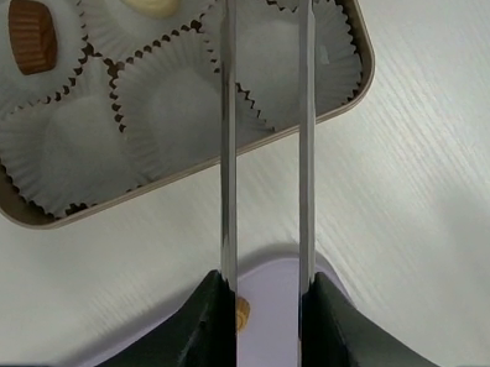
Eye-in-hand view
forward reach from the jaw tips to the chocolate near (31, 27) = 13.8 cm.
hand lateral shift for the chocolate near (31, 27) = Left 11.3 cm.
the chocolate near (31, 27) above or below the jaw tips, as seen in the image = Above.
